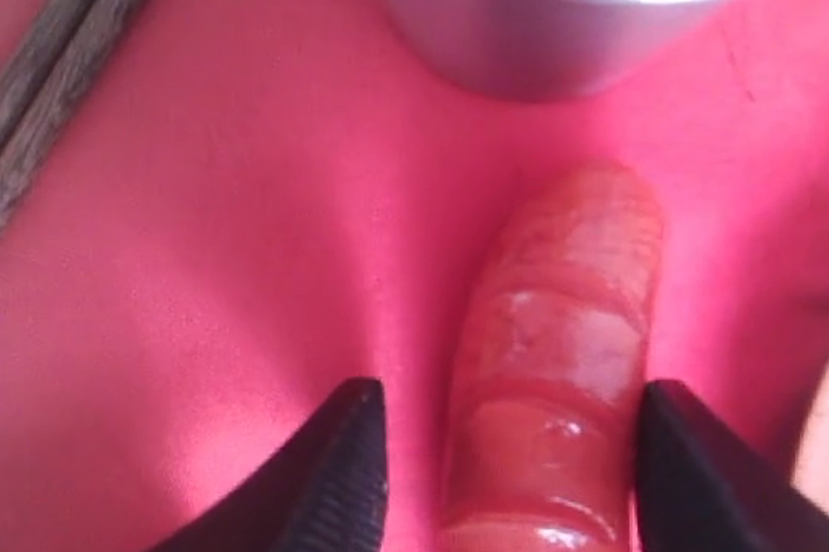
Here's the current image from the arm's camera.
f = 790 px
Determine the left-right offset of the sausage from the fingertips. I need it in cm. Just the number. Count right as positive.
+0.7

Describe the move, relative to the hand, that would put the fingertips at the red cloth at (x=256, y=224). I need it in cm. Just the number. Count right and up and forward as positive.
(-4.1, +2.4, +2.3)

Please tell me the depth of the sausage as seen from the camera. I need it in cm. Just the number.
11.0

